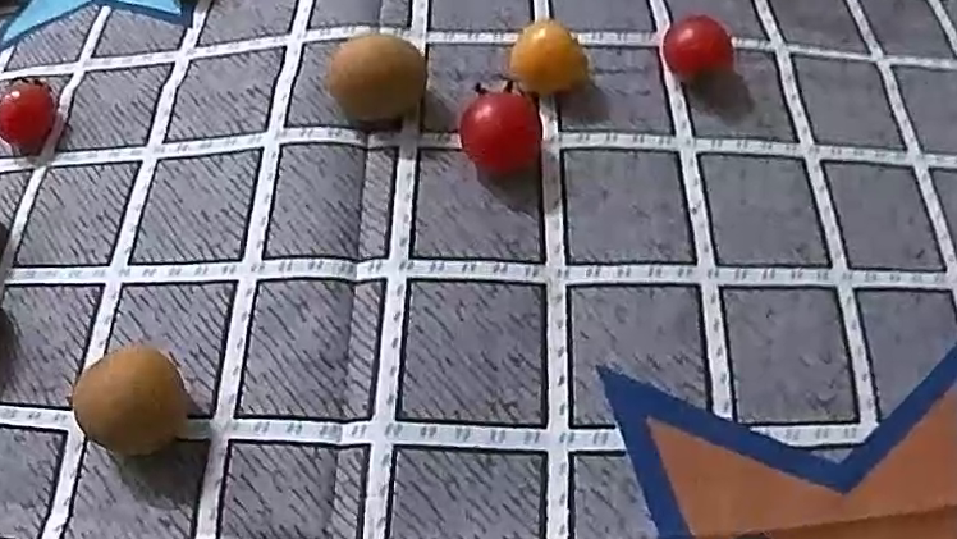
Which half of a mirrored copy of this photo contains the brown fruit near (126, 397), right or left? right
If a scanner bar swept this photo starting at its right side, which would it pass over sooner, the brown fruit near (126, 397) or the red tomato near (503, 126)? the red tomato
